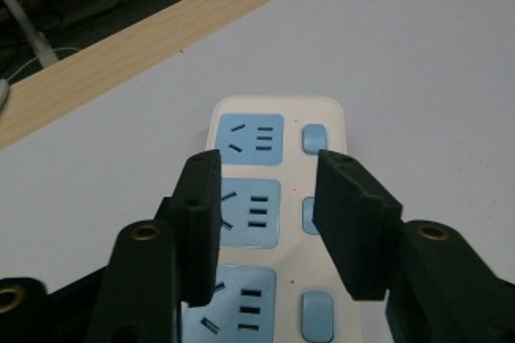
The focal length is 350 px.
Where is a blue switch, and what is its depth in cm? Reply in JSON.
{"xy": [315, 299], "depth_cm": 12.9}
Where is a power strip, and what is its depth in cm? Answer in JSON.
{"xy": [278, 319], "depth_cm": 12.8}
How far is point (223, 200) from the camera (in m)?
0.157
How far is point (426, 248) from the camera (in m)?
0.068
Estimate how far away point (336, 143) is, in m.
0.171
